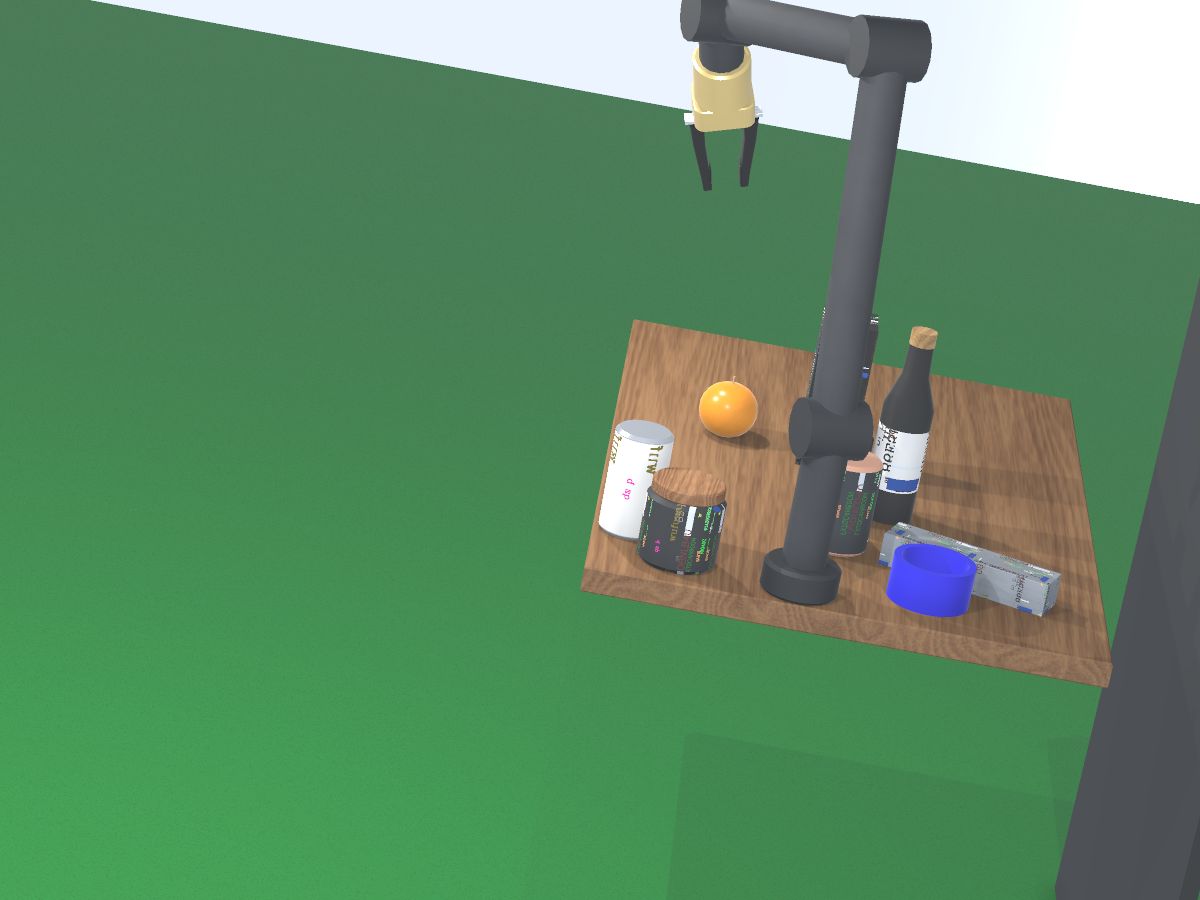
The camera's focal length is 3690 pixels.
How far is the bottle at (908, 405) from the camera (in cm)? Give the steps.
Actual span ≈ 23.9 cm
Opposite edges: (883, 523), (925, 327)
Span in pixels = sqrt((925 - 883)^2 + (523 - 327)^2) = 200 px
Depth = focal length * actual span / span in pixels = 3690 * 23.9 / 200 = 441.0 cm
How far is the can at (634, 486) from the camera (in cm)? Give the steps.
Actual span ≈ 13.2 cm
Opposite edges: (625, 538), (647, 421)
Span in pixels = sqrt((647 - 625)^2 + (538 - 421)^2) = 119 px
Depth = focal length * actual span / span in pixels = 3690 * 13.2 / 119 = 409.3 cm
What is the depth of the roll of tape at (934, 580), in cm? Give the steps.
Actual span ≈ 9.1 cm
Opposite edges: (890, 571), (971, 589)
Span in pixels = sqrt((971 - 890)^2 + (589 - 571)^2) = 83 px
Depth = focal length * actual span / span in pixels = 3690 * 9.1 / 83 = 404.6 cm
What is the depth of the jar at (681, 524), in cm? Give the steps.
Actual span ≈ 11.8 cm
Opposite edges: (672, 572), (692, 469)
Span in pixels = sqrt((692 - 672)^2 + (572 - 469)^2) = 105 px
Depth = focal length * actual span / span in pixels = 3690 * 11.8 / 105 = 414.7 cm
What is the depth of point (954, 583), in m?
4.046
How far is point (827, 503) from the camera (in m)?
3.997
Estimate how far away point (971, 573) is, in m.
4.062
